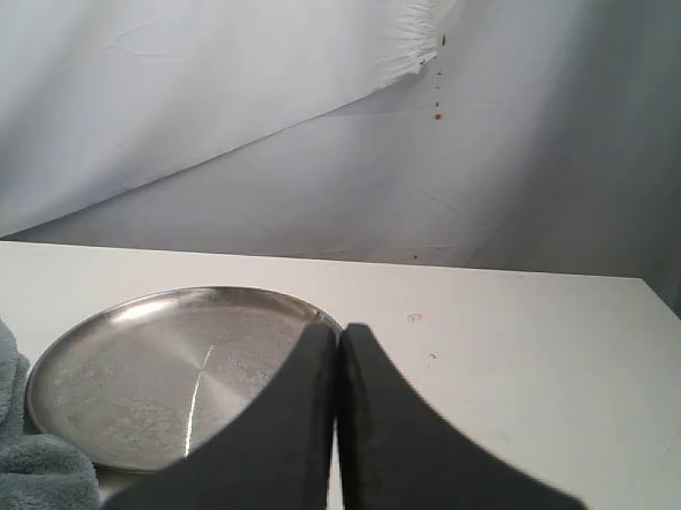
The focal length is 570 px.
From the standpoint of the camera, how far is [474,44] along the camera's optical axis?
836 millimetres

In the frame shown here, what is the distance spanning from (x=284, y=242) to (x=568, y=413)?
0.640 meters

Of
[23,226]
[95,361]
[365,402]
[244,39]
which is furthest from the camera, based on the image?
[23,226]

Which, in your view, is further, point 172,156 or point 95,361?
point 172,156

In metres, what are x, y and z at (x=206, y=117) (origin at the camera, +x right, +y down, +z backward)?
(-0.217, -0.223, -0.909)

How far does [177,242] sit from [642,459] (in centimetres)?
81.9

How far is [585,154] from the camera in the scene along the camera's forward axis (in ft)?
2.954

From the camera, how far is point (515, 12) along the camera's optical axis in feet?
2.663

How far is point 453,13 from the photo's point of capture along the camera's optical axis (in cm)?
81.9

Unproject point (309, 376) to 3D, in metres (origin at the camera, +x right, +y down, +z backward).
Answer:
(-0.005, 0.019, -0.092)

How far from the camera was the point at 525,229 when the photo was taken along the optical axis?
97.0 centimetres

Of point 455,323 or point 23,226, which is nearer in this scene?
point 455,323

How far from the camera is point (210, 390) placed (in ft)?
1.556

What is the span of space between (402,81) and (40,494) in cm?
72.6

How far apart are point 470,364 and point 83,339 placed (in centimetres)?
35.5

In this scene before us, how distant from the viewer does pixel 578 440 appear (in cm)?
44.2

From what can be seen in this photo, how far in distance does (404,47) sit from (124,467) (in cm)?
68.9

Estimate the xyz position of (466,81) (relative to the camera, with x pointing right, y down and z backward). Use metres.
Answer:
(0.192, -0.264, -0.862)

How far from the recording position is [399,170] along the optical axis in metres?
0.939

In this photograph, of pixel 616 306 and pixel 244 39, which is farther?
pixel 244 39

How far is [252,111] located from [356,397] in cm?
86.6

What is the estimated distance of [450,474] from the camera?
64 millimetres

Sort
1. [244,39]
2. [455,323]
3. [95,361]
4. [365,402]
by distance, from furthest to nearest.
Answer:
[244,39] → [455,323] → [95,361] → [365,402]
